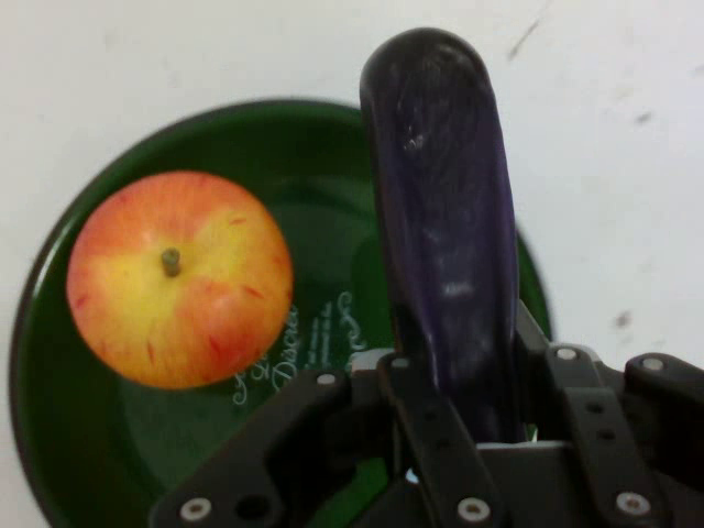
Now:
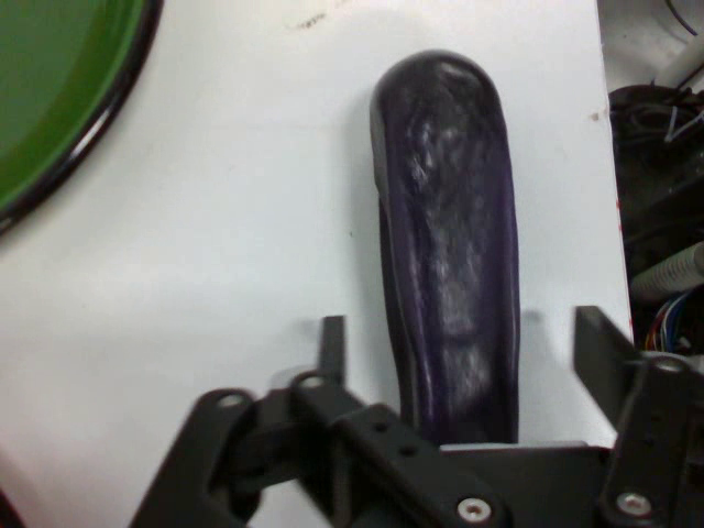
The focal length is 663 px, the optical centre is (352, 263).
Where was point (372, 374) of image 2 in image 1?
out of view
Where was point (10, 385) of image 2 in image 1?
out of view
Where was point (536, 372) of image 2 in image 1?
out of view
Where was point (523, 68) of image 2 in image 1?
out of view
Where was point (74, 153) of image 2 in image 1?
out of view
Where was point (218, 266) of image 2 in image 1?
out of view
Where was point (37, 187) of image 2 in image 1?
out of view
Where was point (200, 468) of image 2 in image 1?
on the gripper
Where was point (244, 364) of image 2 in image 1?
out of view
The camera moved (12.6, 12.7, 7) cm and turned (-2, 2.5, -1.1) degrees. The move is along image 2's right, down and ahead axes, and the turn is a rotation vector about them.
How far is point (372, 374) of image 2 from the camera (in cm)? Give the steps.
In image 1: out of view, so can't triangulate
Estimated depth ≈ 21.7 cm
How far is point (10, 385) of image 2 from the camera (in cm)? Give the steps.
In image 1: out of view, so can't triangulate
Estimated depth ≈ 20.9 cm
